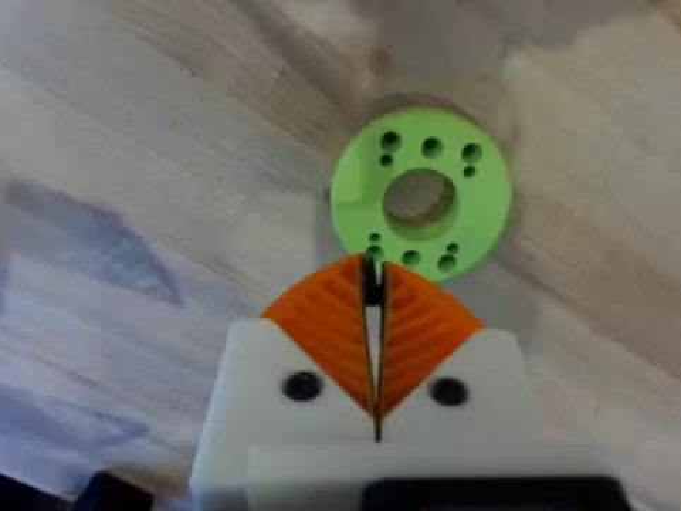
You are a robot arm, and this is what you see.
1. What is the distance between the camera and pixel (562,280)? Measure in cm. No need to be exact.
29 cm.
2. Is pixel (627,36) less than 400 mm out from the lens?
Yes.
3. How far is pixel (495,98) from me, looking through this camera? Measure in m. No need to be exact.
0.25 m.
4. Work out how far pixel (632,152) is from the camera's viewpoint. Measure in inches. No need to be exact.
10 in.
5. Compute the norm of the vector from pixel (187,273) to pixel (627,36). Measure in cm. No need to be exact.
25 cm.
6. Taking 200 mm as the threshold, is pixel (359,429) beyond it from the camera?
No.
